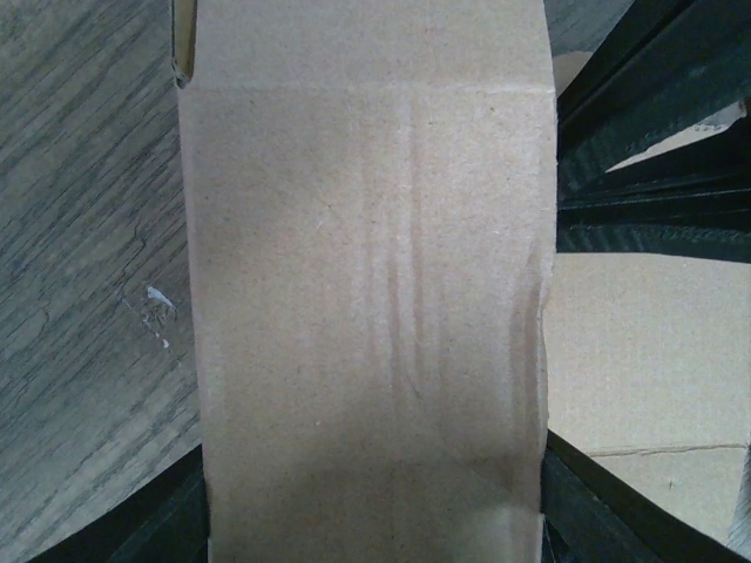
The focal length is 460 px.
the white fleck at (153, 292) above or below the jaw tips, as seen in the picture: above
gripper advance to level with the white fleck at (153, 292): 8.0 centimeters
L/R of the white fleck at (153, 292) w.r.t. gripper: left
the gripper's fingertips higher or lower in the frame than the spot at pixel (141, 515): higher
